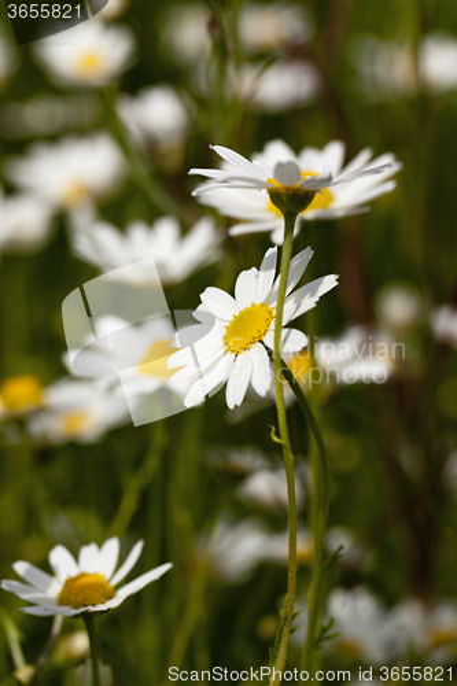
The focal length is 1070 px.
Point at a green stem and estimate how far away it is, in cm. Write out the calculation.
Pixel: (287, 453)
Edges: (279, 679), (287, 218)
Size in the image = sqrt((287 - 279)**2 + (679 - 218)**2) = 461 px
Real size ~ 8.3 cm
Distance = focal length * real size / size in the image = 1070 * 8.3 / 461 = 19.3 cm
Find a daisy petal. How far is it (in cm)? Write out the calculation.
Pixel: (143, 581)
Edges: (118, 596), (172, 564)
Size in the image = sqrt((172 - 118)**2 + (596 - 564)**2) = 63 px
Real size ~ 1.2 cm
Distance = focal length * real size / size in the image = 1070 * 1.2 / 63 = 20.4 cm
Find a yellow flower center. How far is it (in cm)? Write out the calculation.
Pixel: (313, 205)
Edges: (268, 199), (332, 196)
Size in the image = sqrt((332 - 268)**2 + (199 - 196)**2) = 64 px
Real size ~ 1.5 cm
Distance = focal length * real size / size in the image = 1070 * 1.5 / 64 = 25.1 cm
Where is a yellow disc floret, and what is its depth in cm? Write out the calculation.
Pixel: (85, 590)
Edges: (58, 597), (111, 586)
Size in the image = sqrt((111 - 58)**2 + (597 - 586)**2) = 54 px
Real size ~ 1.1 cm
Distance = focal length * real size / size in the image = 1070 * 1.1 / 54 = 21.8 cm
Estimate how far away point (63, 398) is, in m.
0.338
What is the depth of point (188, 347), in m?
0.204
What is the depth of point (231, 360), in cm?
19.7
